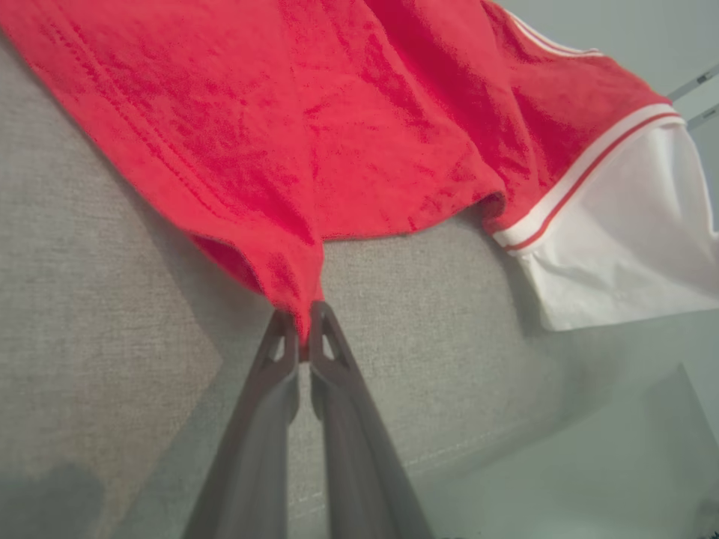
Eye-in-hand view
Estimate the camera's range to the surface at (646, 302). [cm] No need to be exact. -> 21 cm
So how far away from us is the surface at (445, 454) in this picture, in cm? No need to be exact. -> 17 cm
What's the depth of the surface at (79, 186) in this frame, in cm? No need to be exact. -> 10 cm
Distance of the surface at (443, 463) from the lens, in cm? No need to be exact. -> 17 cm
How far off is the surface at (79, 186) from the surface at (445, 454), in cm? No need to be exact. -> 18 cm
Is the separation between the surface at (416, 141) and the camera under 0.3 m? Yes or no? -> Yes
